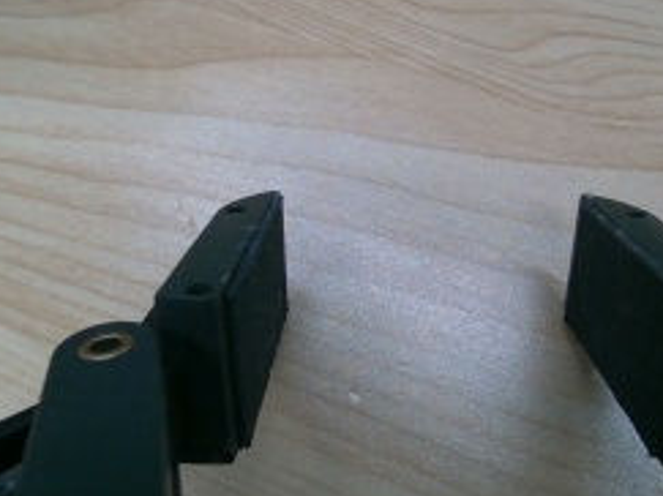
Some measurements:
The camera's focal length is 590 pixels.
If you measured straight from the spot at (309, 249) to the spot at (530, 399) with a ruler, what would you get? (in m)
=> That's roughly 0.048m.
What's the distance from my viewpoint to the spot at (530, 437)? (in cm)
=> About 9.7cm.
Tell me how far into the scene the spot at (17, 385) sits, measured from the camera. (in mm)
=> I'd say 107mm.
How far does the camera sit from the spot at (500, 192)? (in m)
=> I'd say 0.118m.
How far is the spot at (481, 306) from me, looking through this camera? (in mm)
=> Its depth is about 108mm.
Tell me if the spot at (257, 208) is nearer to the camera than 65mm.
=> nope
